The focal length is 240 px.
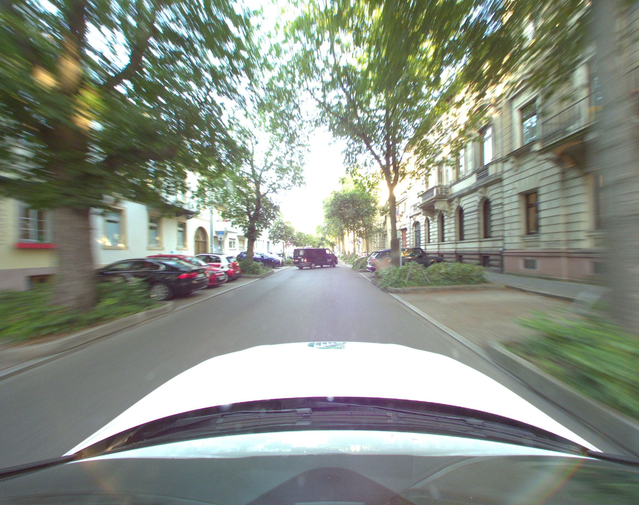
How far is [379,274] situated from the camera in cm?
1112

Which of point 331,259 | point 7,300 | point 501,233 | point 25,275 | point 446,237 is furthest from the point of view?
point 331,259

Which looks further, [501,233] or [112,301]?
[501,233]

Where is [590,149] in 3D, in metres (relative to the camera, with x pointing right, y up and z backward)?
(3.04, 1.14, -2.73)

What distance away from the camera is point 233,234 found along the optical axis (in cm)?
2808

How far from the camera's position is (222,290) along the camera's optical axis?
10246mm

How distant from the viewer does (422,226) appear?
22106 mm

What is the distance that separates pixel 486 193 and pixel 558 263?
5.46 meters

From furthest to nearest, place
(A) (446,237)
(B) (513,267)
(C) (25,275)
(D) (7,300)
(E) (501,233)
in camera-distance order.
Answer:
(A) (446,237) → (E) (501,233) → (B) (513,267) → (C) (25,275) → (D) (7,300)

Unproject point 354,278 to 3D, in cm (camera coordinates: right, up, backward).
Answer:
(181, -160, -1422)

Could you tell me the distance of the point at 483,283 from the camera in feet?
29.2

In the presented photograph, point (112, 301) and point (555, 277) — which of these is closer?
point (112, 301)

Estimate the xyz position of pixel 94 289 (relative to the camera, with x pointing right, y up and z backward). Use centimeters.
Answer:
(-477, -79, -496)

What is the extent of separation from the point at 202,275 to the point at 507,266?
13526 millimetres

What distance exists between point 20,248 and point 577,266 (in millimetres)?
19659

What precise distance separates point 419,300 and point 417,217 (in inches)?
689

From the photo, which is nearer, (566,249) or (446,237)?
(566,249)

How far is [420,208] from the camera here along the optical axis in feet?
64.7

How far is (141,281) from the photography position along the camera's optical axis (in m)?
6.26

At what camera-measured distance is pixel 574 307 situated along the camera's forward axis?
10.1 feet

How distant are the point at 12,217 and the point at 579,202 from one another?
1974cm

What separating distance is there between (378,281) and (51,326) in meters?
9.98

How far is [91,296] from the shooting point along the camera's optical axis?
4.91 meters
